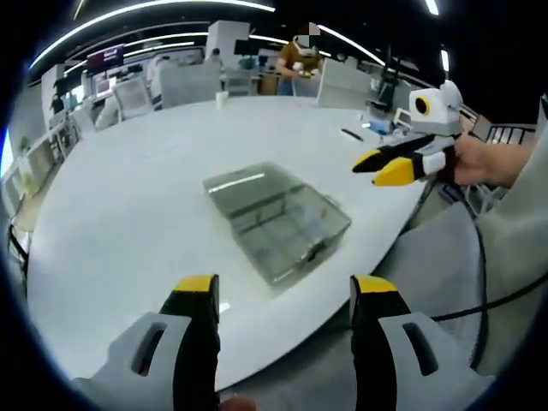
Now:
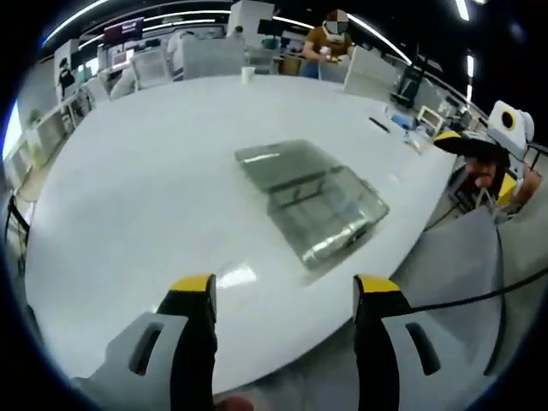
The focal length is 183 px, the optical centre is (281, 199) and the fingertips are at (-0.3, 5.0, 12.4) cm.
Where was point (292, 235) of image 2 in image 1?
[255, 255]
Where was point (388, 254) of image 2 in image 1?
[356, 265]
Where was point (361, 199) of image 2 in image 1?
[324, 214]
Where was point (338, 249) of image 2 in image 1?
[301, 265]
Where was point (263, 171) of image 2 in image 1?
[227, 198]
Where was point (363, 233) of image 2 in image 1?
[322, 247]
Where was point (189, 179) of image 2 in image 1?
[164, 209]
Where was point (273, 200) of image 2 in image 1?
[235, 225]
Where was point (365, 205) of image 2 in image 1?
[327, 220]
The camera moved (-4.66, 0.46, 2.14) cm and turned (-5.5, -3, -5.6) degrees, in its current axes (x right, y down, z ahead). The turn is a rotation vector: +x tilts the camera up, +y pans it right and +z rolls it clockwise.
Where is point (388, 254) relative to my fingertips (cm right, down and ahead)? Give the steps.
Same point in image 1: (356, 265)
Lens distortion: too large to triangulate
Depth by eye ≈ 25.5 cm
Right of the camera ≈ 17.7 cm
Down from the camera ≈ 9.2 cm
Offset = (right, down, depth) - fingertips = (17.7, 9.2, 25.5) - (-0.3, 5.0, 12.4) = (18.0, 4.2, 13.1) cm
Between the fingers? no
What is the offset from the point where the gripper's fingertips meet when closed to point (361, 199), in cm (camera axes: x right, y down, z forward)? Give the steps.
Same point in image 1: (324, 214)
Lens distortion: too large to triangulate
Depth by eye ≈ 30.1 cm
Right of the camera ≈ 14.2 cm
Down from the camera ≈ 0.0 cm
Offset = (right, down, depth) - fingertips = (14.2, 0.0, 30.1) - (-0.3, 5.0, 12.4) = (14.5, -5.0, 17.7) cm
Between the fingers? no
